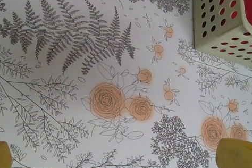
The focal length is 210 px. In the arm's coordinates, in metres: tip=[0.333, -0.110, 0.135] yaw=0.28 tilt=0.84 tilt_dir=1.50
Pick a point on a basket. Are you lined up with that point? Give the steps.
Basket: pixel (227, 15)
Spot straight below the gripper: (68, 146)
Gap right in the image ≈ 0.162 m
Gap up in the image ≈ 0.139 m
Image right, in the arm's axes = (cos(yaw), sin(yaw)) = (cos(0.28), sin(0.28)) = (0.961, 0.276)
Image up, in the arm's axes = (-sin(yaw), cos(yaw)) = (-0.276, 0.961)
Move = gap right * image right + gap up * image up = 0.162 * (0.961, 0.276) + 0.139 * (-0.276, 0.961) = (0.117, 0.178) m
Goal = tip + move = (0.333, -0.110) + (0.117, 0.178) = (0.450, 0.068) m
Distance to move = sqrt(0.117^2 + 0.178^2) = 0.213 m
Lined up (within 0.02 m)? 0.213 >= 0.02, so no
